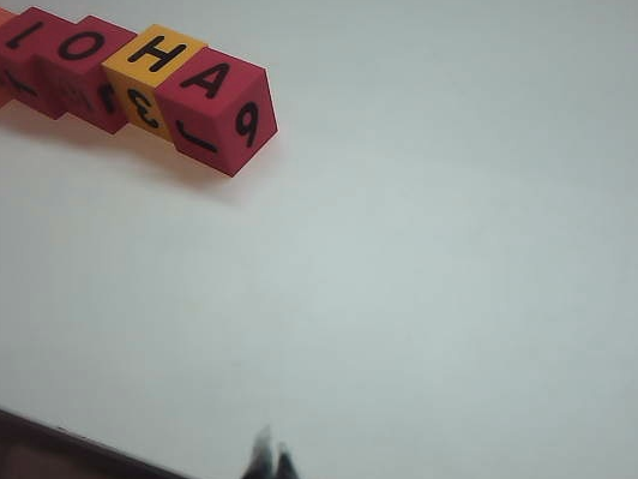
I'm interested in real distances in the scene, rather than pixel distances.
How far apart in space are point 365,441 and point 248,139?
201 millimetres

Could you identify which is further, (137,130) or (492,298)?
(137,130)

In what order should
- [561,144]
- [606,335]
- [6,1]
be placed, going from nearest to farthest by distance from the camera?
[606,335]
[561,144]
[6,1]

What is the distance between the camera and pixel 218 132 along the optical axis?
1.077ft

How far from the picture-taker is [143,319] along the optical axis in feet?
0.981

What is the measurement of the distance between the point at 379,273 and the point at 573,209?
0.122 m

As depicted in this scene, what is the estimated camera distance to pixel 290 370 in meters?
0.275

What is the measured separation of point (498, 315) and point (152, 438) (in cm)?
18.3

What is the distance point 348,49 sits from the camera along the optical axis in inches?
16.90

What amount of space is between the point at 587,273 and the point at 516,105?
0.453ft

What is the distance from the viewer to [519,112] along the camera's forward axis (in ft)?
1.223

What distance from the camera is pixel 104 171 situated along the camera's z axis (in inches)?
14.59

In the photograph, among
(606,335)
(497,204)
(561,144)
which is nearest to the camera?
(606,335)

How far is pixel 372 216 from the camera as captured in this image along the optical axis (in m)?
0.330

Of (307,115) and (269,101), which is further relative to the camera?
(307,115)

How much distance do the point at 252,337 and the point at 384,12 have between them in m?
0.306

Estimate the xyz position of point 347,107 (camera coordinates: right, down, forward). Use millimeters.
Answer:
(20, -94, 390)

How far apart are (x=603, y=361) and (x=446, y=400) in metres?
0.080

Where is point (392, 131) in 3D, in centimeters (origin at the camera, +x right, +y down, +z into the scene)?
(5.0, -7.3, 37.2)

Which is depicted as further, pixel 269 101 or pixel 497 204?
pixel 269 101

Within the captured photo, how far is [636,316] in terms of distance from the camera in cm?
27.7

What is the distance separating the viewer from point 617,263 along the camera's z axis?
0.974ft

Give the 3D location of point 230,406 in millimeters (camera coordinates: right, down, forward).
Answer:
(-43, 82, 266)
